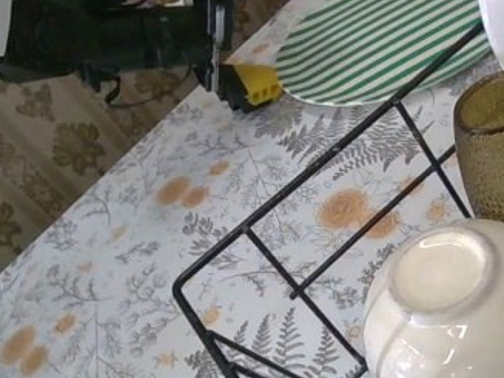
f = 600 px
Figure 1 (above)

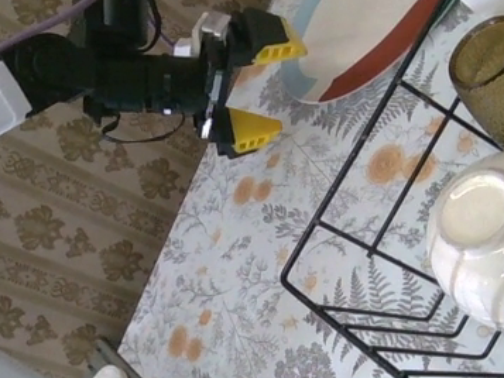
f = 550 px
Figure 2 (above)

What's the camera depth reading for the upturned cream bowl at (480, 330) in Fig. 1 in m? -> approximately 0.242 m
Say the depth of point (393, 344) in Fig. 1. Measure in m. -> approximately 0.266 m
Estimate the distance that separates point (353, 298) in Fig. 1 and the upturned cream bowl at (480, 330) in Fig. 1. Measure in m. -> approximately 0.158 m
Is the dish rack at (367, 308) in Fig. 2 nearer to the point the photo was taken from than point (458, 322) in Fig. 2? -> no
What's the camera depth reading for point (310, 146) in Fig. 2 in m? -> approximately 0.624 m
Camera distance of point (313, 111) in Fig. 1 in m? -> approximately 0.589 m
